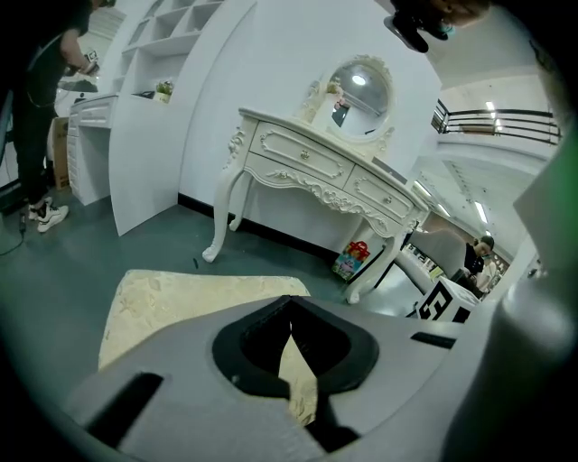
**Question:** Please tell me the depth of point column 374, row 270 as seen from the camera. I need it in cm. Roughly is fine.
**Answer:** 73

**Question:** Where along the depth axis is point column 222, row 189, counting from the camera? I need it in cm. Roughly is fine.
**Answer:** 51

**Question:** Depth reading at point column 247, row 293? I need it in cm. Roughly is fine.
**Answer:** 21

